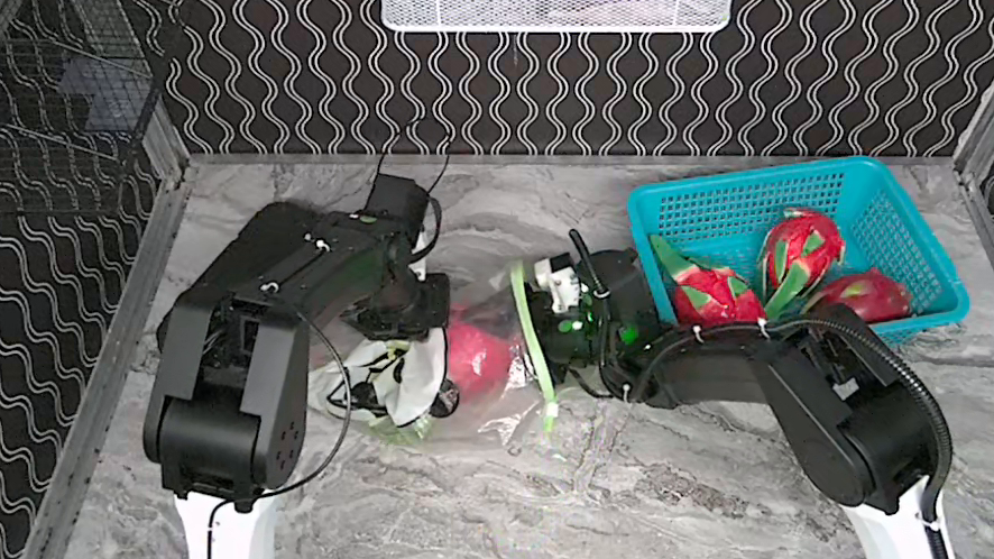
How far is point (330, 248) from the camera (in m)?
0.699
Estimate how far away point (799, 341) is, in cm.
64.8
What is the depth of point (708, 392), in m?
0.730
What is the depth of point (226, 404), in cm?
56.6
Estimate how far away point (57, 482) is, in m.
0.980
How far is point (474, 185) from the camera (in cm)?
120.4
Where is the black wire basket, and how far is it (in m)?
(67, 73), 0.927 m
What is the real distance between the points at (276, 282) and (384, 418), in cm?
33.1
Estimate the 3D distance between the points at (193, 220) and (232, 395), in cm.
66.1
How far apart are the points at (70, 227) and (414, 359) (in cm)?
46.0
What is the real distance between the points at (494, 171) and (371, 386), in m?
0.405
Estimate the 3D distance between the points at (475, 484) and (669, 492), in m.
0.214
